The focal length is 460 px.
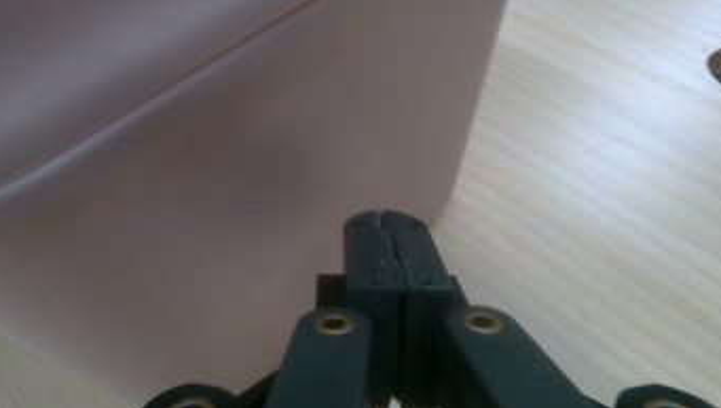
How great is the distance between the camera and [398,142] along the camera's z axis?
0.415ft

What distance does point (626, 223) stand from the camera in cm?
19.7

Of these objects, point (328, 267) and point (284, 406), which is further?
point (328, 267)

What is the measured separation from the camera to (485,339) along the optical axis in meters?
0.07

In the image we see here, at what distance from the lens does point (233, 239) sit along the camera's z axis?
90 mm

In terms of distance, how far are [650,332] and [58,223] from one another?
0.19m

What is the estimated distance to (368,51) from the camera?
88mm

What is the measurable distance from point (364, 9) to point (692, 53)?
260mm

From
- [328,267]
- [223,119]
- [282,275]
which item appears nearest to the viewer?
[223,119]

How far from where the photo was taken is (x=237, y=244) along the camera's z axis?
92 millimetres

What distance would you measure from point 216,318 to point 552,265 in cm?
13.7

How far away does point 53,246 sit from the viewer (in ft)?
0.21

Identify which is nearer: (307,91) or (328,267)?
(307,91)

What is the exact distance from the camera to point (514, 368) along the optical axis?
0.198 feet

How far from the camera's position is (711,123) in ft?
0.75

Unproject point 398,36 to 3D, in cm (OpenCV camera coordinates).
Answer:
(0.7, -3.3, 9.1)

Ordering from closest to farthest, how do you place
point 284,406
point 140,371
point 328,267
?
1. point 284,406
2. point 140,371
3. point 328,267

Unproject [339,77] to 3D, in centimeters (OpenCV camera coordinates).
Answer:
(-0.4, -2.4, 8.6)

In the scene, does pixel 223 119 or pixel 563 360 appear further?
pixel 563 360

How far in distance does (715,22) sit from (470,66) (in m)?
0.24

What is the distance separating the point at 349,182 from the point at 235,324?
4.7 centimetres

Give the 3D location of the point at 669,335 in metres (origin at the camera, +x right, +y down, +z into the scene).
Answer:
(0.110, 0.047, 0.168)

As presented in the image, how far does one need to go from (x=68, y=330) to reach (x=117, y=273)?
0.57 inches
